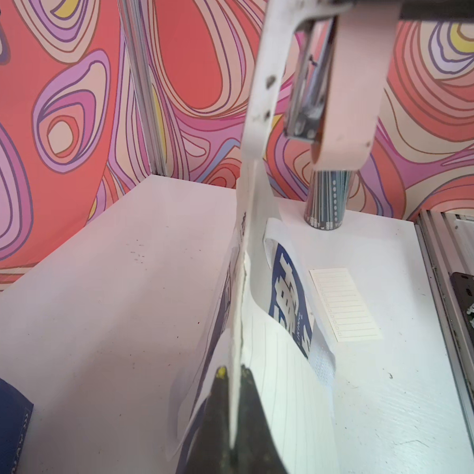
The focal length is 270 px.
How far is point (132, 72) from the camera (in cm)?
68.3
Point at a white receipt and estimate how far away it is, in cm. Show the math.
Location: (352, 323)
Edges: (330, 268), (360, 340)
Size in pixels = sqrt((360 - 330)^2 + (340 - 268)^2) = 78 px
Real size: about 12.9 cm
Distance from the camera = focal length * real size / size in pixels = 270 * 12.9 / 78 = 44.7 cm
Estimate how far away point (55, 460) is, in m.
0.290
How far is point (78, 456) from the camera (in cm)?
29.2
